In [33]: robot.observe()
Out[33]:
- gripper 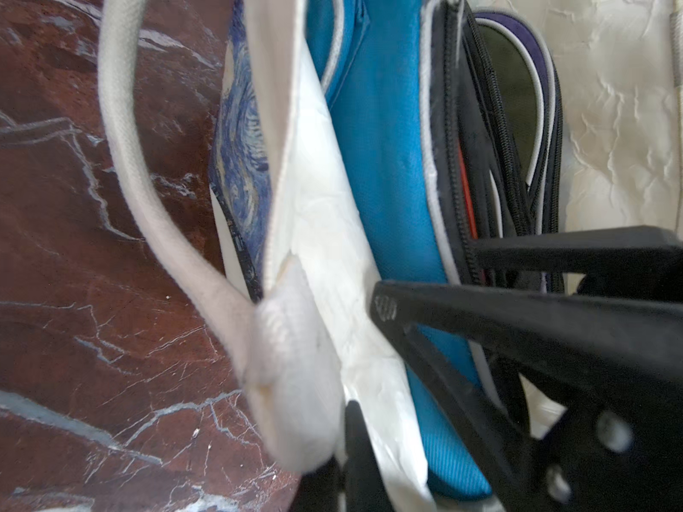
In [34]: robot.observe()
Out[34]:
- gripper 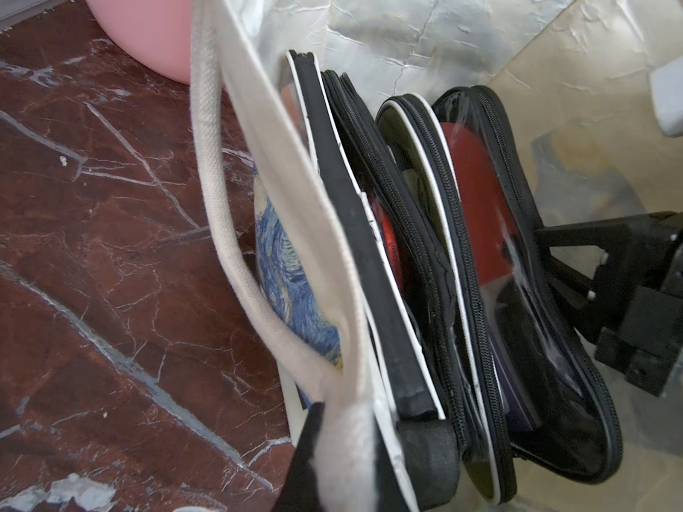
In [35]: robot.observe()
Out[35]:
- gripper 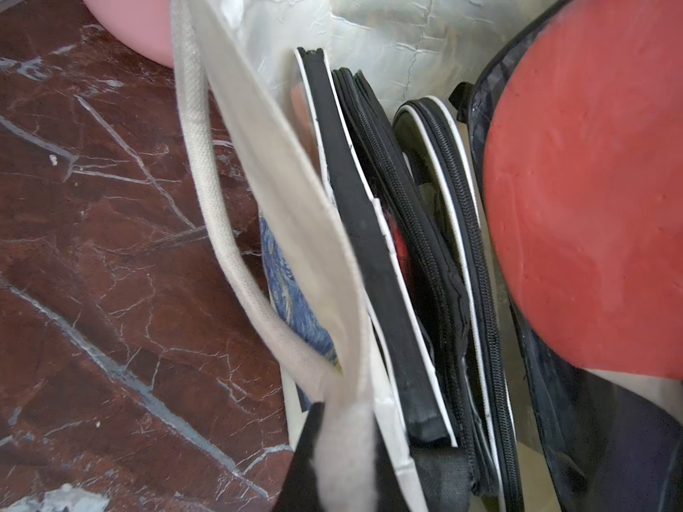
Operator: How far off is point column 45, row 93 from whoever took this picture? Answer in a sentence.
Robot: I'd estimate 22.5 centimeters.
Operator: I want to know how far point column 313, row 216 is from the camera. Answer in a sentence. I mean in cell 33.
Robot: The camera is 9.3 centimeters from point column 313, row 216.
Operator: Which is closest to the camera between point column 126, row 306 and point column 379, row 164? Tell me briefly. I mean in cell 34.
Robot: Point column 379, row 164, I think.
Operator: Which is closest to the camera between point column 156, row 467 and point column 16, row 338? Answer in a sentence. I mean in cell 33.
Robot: The closer one is point column 16, row 338.
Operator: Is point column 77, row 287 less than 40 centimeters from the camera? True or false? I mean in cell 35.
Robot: True.
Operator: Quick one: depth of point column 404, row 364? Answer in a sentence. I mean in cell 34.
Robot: It's 10.7 centimeters away.
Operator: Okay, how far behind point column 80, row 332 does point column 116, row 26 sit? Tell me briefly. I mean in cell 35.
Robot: About 6.4 centimeters.
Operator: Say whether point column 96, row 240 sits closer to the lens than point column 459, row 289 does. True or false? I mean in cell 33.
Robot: False.
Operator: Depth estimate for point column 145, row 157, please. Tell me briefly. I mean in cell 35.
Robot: Roughly 24.4 centimeters from the viewpoint.
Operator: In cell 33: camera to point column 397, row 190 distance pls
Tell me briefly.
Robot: 10.0 centimeters from the camera.
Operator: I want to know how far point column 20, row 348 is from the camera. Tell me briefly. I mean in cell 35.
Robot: Maybe 16.9 centimeters.
